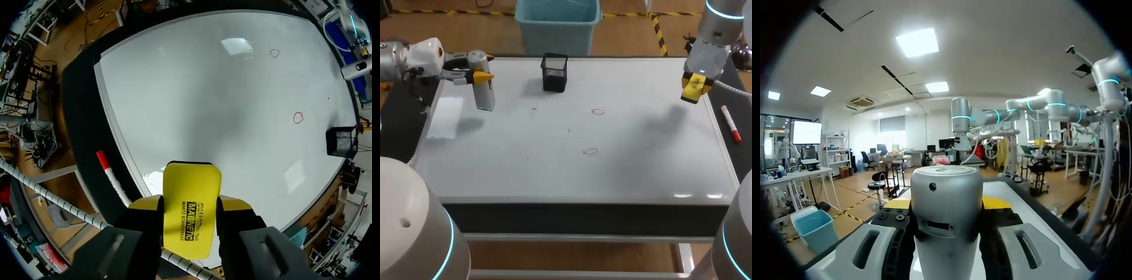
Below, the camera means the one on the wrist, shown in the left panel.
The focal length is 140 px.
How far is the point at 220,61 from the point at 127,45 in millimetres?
198

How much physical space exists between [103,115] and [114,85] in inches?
2.48

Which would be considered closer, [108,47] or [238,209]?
[238,209]

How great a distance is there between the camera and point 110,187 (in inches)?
8.99

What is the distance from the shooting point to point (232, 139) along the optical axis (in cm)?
22.2

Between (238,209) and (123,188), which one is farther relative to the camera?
(123,188)

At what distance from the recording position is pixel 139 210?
0.250ft

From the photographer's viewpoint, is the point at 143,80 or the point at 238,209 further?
the point at 143,80

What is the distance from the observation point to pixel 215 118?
0.22 meters

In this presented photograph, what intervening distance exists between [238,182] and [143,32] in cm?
36.5

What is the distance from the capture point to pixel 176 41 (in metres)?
0.22

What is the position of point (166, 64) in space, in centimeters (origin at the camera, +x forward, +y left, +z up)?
(21.9, 3.6, 13.9)

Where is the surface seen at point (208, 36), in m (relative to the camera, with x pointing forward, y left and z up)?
(0.217, -0.045, 0.215)

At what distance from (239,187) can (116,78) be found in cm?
31.3

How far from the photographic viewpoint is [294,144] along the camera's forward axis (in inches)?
8.73

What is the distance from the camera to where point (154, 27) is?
0.712 feet

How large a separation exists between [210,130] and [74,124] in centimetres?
29.0

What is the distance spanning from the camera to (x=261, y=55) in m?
0.22

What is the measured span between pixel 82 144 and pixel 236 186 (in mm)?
318

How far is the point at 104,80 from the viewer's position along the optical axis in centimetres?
22.0

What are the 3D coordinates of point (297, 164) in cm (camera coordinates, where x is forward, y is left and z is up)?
(22.3, -24.9, -5.7)
